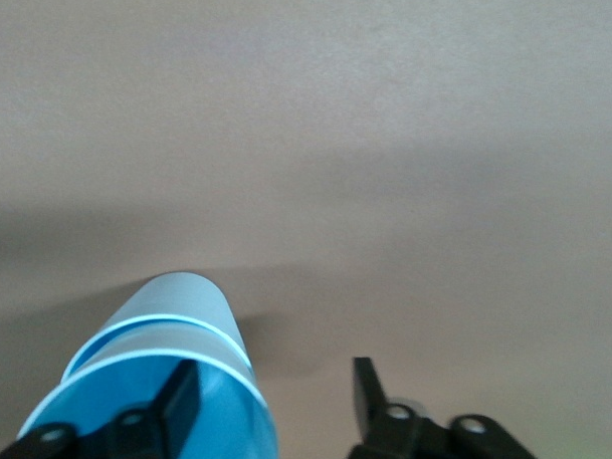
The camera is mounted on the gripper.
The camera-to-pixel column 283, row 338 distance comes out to 24.9cm.
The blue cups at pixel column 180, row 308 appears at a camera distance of 15.4cm.
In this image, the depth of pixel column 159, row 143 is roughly 20.9cm.
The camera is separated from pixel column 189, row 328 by 14.1cm.
